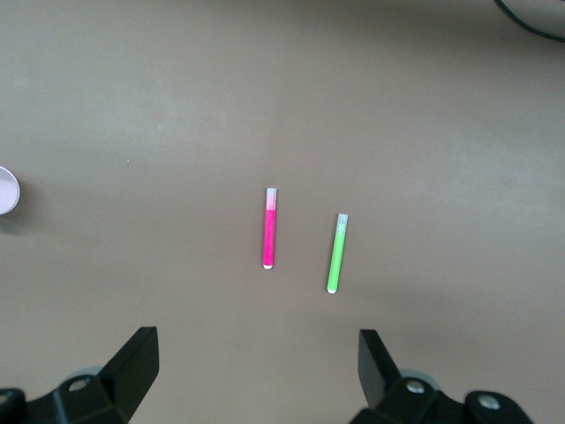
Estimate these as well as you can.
### What depth would a depth sensor at the camera report for the point at 448,263?
A. 22.3 inches B. 7.6 inches C. 15.6 inches D. 10.8 inches
A. 22.3 inches

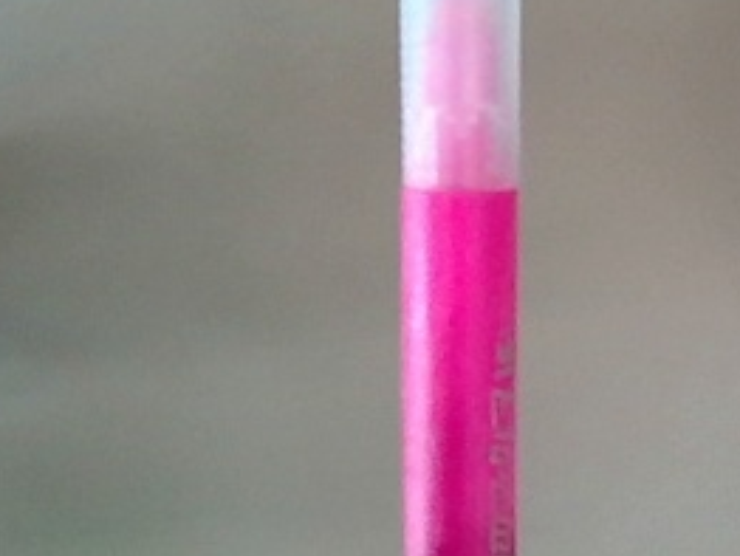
### What depth would a depth sensor at the camera report for the point at 213,249?
A. 48.7 inches B. 25.2 inches C. 13.1 inches D. 94.0 inches
C. 13.1 inches

